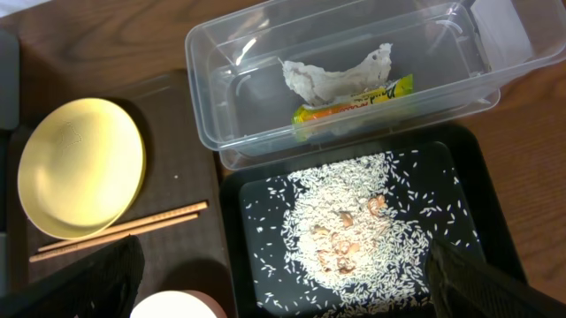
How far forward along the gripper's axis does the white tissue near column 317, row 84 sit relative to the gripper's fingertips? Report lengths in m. approximately 0.266 m
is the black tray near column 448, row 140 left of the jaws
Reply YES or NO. NO
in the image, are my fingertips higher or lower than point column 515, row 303 higher
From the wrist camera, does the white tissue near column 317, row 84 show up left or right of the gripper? right
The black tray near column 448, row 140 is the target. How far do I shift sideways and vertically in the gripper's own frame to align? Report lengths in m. 0.181 m right, 0.039 m down
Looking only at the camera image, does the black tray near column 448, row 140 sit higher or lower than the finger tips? higher
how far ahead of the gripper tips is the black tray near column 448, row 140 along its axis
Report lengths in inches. approximately 8.6 in
